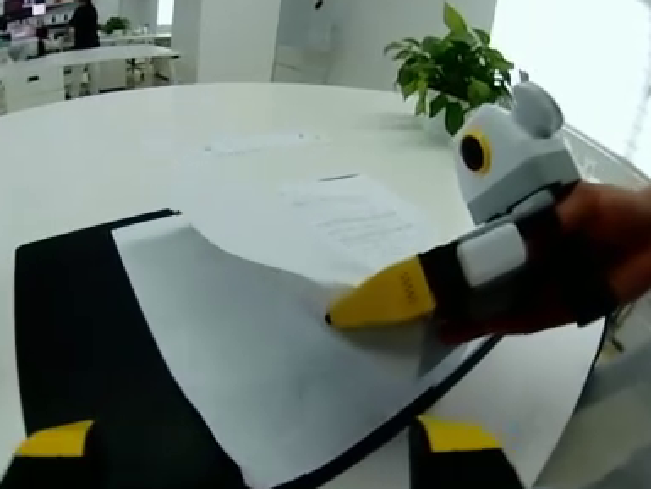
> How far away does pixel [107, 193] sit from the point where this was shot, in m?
0.379
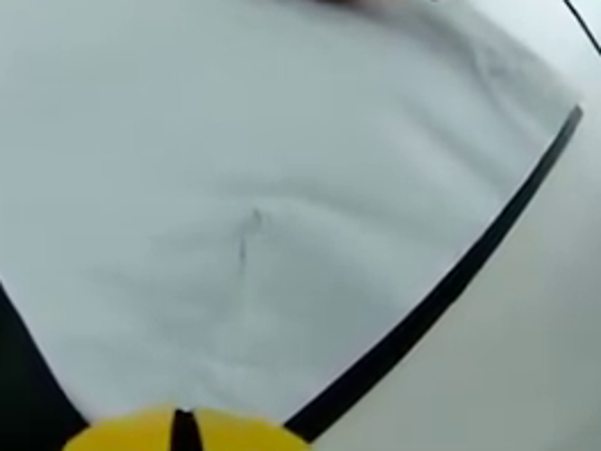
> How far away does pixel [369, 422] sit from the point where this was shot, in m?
0.141
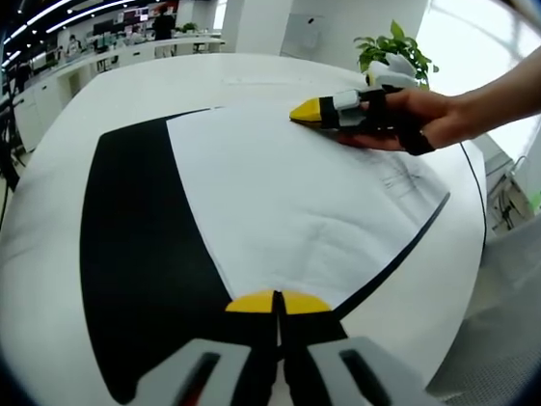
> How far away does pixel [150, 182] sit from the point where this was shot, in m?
0.171
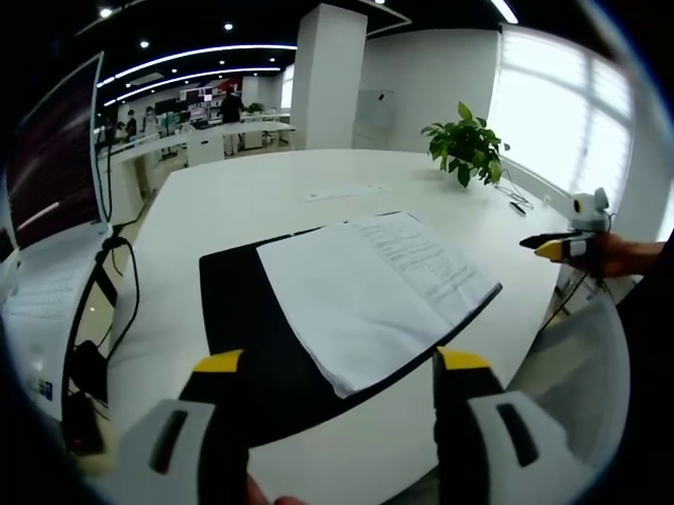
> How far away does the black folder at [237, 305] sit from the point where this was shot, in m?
0.279
